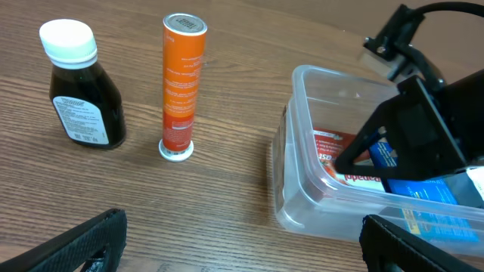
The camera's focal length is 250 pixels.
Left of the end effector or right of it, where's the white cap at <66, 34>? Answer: Measured against the claw, the white cap at <66, 34> lies left.
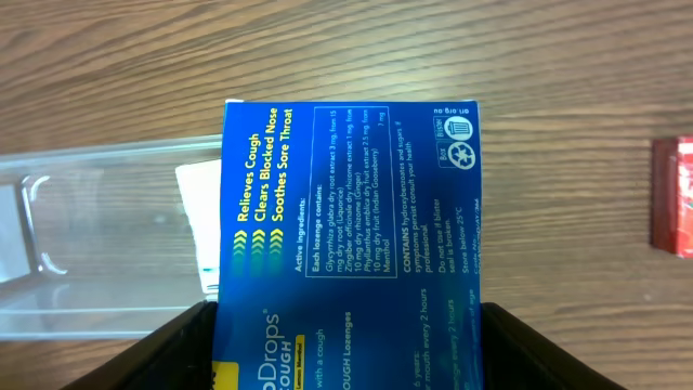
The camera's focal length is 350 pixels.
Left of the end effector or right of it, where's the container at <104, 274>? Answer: Measured against the claw, the container at <104, 274> lies left.
